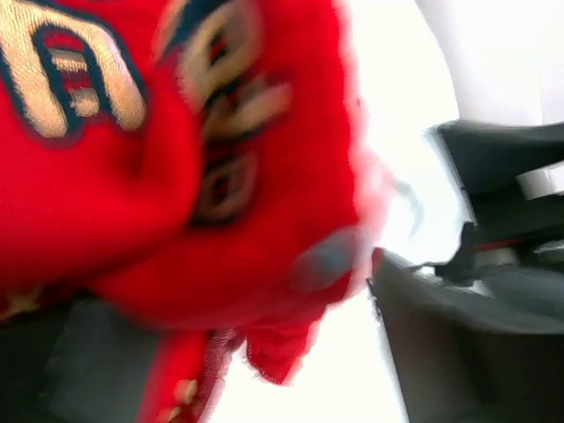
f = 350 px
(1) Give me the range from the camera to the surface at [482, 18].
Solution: Looks like 56.5 centimetres.
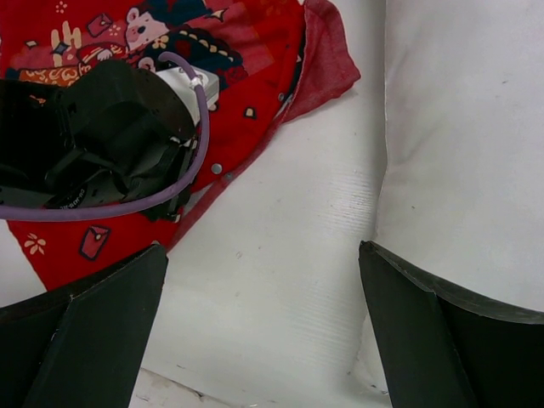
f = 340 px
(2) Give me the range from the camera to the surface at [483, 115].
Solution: Looks like 24.8 centimetres.
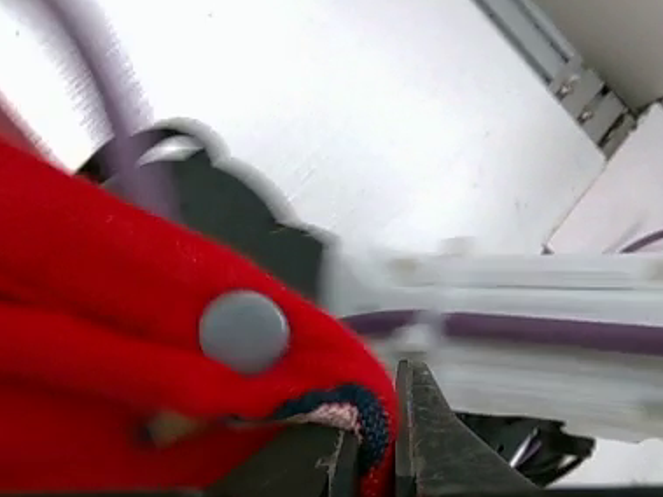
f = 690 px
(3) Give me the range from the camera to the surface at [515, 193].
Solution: Looks like 56.4 centimetres.
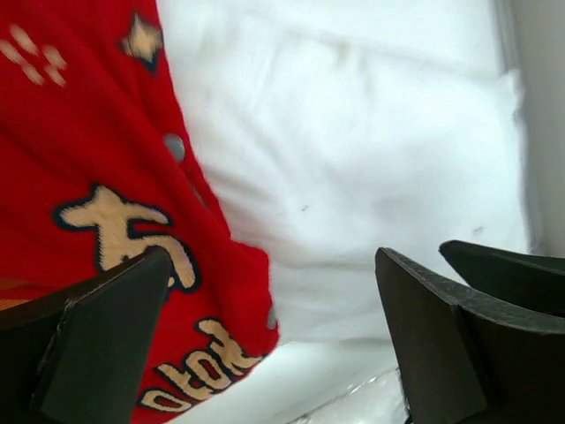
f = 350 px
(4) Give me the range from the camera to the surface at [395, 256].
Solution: Looks like 12.9 centimetres.
